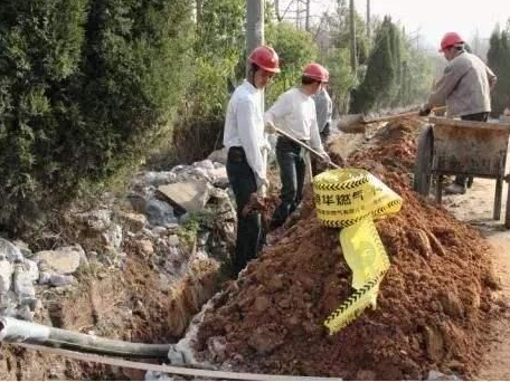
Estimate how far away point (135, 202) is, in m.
6.115
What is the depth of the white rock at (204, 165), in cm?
761.7
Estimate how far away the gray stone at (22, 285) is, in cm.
434.0
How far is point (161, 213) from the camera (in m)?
6.121
